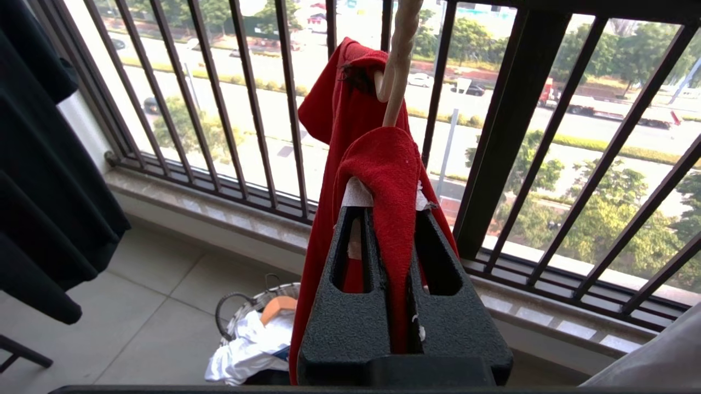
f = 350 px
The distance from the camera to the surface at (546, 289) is 1.20 m.
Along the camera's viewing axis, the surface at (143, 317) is 1.58 m out.
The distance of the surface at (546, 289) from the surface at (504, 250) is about 0.19 m.
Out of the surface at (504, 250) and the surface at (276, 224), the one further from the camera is the surface at (276, 224).
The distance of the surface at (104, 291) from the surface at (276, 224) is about 0.91 m.
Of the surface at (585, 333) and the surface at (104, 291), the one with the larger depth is the surface at (104, 291).
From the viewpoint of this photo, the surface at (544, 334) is 1.21 m away.
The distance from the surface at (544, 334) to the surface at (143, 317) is 1.65 m.
